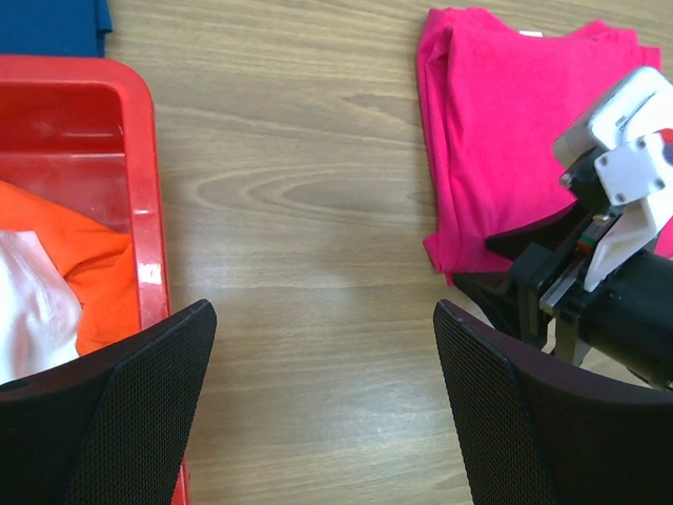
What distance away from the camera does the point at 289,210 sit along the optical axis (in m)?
0.289

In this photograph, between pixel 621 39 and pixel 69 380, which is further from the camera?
pixel 621 39

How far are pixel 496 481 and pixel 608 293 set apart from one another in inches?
5.37

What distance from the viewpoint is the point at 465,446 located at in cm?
11.6

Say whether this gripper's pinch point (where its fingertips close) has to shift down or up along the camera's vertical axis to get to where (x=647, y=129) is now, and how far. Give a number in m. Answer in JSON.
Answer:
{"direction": "up", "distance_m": 0.064}

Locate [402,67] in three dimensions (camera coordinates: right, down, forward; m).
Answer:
(0.050, -0.151, 0.327)

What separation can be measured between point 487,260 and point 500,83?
5.62 inches

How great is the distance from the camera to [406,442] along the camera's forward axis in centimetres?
29.5

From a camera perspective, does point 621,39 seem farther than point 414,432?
Yes

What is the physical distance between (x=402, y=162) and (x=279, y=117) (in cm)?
9.8

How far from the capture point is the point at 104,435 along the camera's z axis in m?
0.082

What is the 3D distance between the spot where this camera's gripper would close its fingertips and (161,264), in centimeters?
8.5

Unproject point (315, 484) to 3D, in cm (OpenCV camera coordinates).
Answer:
(-1.6, 15.2, 27.4)

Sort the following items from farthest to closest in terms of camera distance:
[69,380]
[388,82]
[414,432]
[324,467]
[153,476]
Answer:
[388,82] → [414,432] → [324,467] → [153,476] → [69,380]

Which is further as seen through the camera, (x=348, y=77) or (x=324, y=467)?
(x=348, y=77)

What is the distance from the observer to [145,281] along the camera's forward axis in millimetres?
184

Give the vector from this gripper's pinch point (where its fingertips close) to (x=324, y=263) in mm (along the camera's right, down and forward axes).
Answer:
(-4, -15, 143)

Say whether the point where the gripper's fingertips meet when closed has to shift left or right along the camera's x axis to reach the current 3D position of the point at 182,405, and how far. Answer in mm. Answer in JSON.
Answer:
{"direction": "left", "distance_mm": 40}

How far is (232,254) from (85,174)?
0.328ft

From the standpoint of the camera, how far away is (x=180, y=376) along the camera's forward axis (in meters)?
0.118

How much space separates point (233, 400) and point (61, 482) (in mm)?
203

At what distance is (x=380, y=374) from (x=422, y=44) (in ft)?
0.829

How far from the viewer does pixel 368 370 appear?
29.2 centimetres

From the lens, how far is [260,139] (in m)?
0.289

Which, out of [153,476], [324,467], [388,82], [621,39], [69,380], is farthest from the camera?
[621,39]

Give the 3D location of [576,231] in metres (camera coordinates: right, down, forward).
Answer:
(0.113, -0.012, 0.194)

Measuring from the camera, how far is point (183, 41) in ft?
0.921
